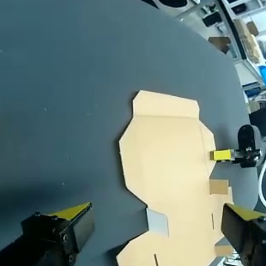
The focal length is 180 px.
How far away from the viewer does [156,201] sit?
27.2cm

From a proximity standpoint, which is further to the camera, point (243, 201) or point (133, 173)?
point (243, 201)

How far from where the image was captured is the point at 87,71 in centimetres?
23.9

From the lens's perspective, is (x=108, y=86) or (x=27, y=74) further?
(x=108, y=86)

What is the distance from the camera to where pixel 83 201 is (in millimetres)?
202

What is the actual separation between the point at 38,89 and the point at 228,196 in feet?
1.60

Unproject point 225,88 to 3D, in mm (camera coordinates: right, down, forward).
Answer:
(323, -165, 565)

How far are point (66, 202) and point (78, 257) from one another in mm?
73

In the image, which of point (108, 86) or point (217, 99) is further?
point (217, 99)

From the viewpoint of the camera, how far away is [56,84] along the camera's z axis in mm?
208

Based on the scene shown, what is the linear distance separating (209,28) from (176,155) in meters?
3.43

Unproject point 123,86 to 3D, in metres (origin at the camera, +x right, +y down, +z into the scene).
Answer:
(-0.016, -0.073, 0.275)

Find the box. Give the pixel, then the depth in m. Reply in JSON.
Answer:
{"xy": [167, 181], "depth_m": 0.296}

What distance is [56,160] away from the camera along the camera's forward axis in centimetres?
19.4

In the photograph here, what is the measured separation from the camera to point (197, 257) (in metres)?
0.31

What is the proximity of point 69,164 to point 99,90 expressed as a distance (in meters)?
0.11

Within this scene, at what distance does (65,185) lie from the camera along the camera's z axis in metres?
0.19

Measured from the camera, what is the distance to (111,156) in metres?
0.24
